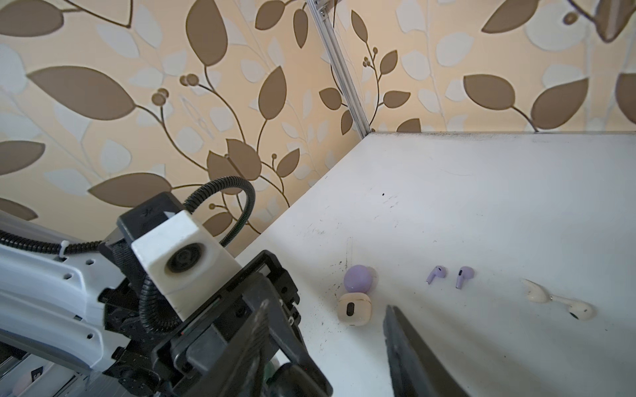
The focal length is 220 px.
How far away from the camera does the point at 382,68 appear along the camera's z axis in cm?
67.2

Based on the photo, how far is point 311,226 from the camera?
1.899 ft

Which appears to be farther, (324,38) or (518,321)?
(324,38)

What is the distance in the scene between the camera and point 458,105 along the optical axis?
0.57 meters

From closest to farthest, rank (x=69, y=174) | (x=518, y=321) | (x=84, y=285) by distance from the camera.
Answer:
(x=84, y=285) < (x=518, y=321) < (x=69, y=174)

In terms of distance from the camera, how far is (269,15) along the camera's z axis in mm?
636

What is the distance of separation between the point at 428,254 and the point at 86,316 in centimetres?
44.8

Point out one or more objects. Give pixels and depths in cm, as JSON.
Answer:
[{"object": "cream case", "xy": [354, 308], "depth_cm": 33.8}, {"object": "lilac case", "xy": [358, 278], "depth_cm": 37.8}]

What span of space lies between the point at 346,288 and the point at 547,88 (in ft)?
1.70

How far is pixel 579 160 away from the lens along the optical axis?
369mm

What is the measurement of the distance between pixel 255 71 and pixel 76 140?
43.3cm

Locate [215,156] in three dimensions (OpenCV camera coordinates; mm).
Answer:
(-314, -95, 628)

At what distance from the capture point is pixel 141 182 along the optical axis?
549mm

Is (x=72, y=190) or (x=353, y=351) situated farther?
(x=72, y=190)

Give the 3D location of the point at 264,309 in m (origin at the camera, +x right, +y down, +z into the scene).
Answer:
(-0.025, 0.045, 0.092)

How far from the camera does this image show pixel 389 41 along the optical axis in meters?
0.60

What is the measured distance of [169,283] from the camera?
4.78 inches

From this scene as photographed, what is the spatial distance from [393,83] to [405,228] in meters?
0.45
